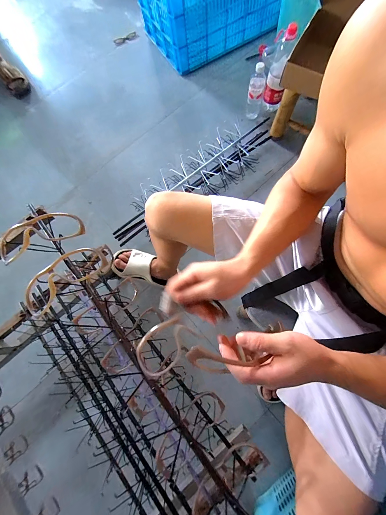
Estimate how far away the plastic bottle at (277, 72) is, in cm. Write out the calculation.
Edge pixels: (290, 23), (268, 110)
Physical size ~ 34.7 cm
Size in the image = sqrt((290 - 268)**2 + (110 - 23)**2) = 90 px
Focal length ~ 230 px
Distance = focal length * physical size / size in the image = 230 * 34.7 / 90 = 88.7 cm
